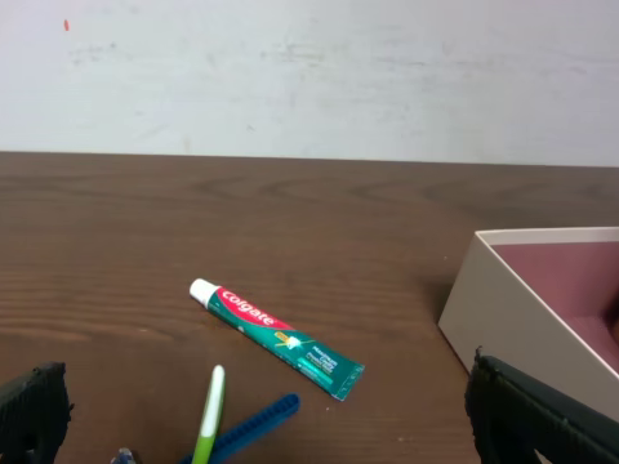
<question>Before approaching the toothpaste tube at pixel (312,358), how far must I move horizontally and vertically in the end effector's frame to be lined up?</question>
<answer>right: 3.7 cm, down: 13.3 cm</answer>
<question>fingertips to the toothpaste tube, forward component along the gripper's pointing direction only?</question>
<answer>approx. 15.1 cm</answer>
